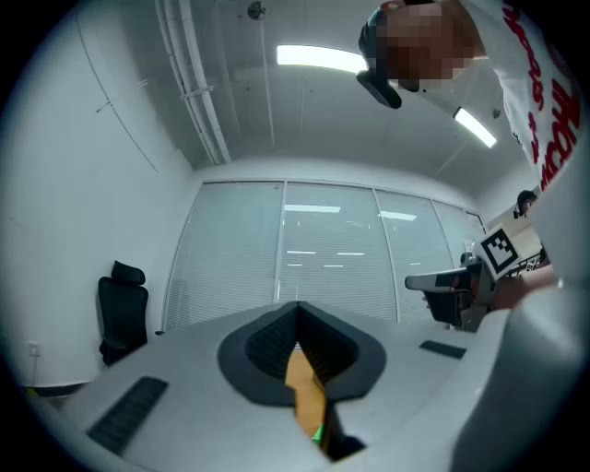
- What depth would a depth sensor at the camera report for pixel 424,238?
- 124.3 cm
- How much is the distance from pixel 198,310 to pixel 179,302?
- 22.3 cm
- Say the depth of pixel 404,267.
- 111.3 cm
- Please verify whether the lens is less than 200 cm from pixel 232,287. (yes/no)
- yes
- Give me the depth of pixel 179,302.
- 95.7 cm
- Tell me the distance from the camera to pixel 198,310.
- 95.1 cm
- Judge whether pixel 273,277 lies more than 200 cm away from the camera. (yes/no)
- no
- So how far away from us is pixel 339,291 in this picture?
- 105.2 cm
